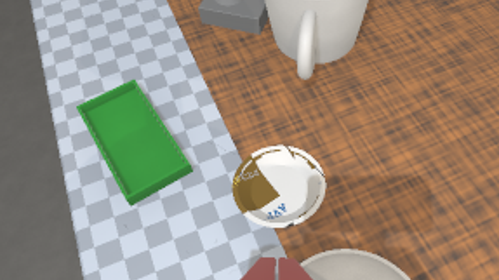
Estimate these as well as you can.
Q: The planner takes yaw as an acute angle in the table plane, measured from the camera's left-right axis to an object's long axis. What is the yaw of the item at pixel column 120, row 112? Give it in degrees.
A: Roughly 59 degrees
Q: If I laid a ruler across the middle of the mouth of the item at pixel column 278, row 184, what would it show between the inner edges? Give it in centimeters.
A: Roughly 5.5 centimeters
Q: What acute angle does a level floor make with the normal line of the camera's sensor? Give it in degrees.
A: Roughly 55 degrees
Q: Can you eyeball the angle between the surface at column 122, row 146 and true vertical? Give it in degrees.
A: Roughly 90 degrees
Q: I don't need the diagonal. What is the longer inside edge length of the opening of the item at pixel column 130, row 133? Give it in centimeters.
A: Roughly 9.1 centimeters
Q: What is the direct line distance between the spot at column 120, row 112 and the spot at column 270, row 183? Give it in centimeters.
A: Roughly 13.3 centimeters
